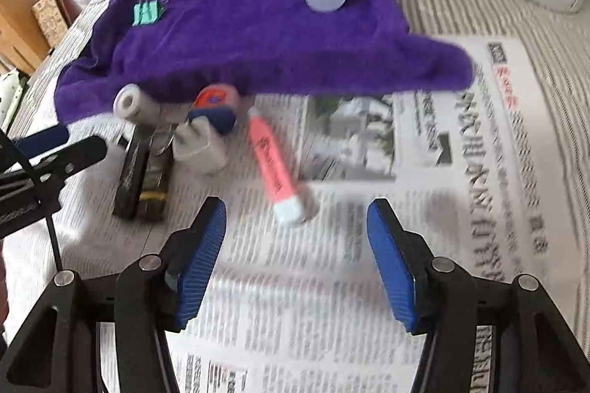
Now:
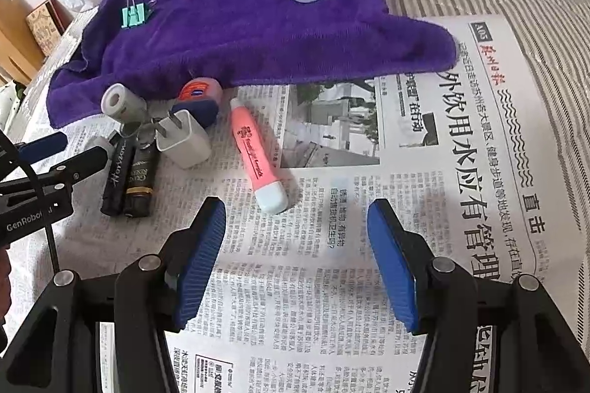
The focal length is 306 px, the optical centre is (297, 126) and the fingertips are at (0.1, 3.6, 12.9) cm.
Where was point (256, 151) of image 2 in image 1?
[274, 163]
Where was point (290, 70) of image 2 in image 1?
[308, 81]
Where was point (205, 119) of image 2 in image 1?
[223, 127]
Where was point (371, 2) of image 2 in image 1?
[392, 19]
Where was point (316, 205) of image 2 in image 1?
[333, 219]
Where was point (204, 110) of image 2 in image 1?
[221, 118]
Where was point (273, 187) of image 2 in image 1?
[291, 200]
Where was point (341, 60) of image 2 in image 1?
[360, 75]
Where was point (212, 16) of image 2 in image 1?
[226, 20]
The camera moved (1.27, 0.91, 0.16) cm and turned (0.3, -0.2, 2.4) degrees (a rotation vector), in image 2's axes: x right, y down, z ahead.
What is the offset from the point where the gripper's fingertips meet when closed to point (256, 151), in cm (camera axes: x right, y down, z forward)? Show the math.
Same point in image 1: (274, 163)
Lens distortion: small
Without the rotation = (274, 163) rotated by (-0.3, 0.2, -2.4) degrees = (277, 166)
Shift in x = 277 - 256 = 21 px
Pixels from centre = 277 - 297 = -20 px
Depth = (focal length × move right - pixels from centre × move ahead) / shift = (306 × 1.27 - (-20) × 0.16) / 21 = (388.62 - (-3.2)) / 21 = 391.82 / 21 = 18.7 cm
Right of the camera = (x - centre x) × depth / focal length = (256 - 297) × 18.7 / 306 = -2.5 cm
Down from the camera = (y - centre y) × depth / focal length = (151 - 126) × 18.7 / 306 = 1.5 cm
From the fingertips = (right, down, depth) - fingertips = (-2.5, 1.5, 18.7) - (0.1, 3.6, 12.9) = (-2.6, -2.1, 5.8) cm
Between the fingers? no
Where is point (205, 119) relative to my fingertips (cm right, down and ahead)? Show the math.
Same point in image 1: (223, 127)
Lens distortion: small
Without the rotation = (223, 127) rotated by (-0.3, 0.2, -2.4) degrees = (224, 132)
Shift in x = 224 - 205 = 19 px
Pixels from centre = 224 - 297 = -73 px
Depth = (focal length × move right - pixels from centre × move ahead) / shift = (306 × 1.27 - (-73) × 0.16) / 19 = (388.62 - (-11.68)) / 19 = 400.3 / 19 = 21.1 cm
Right of the camera ≈ -6.5 cm
Down from the camera ≈ -0.5 cm
From the fingertips = (right, down, depth) - fingertips = (-6.5, -0.5, 21.1) - (0.1, 3.6, 12.9) = (-6.6, -4.1, 8.2) cm
Between the fingers? no
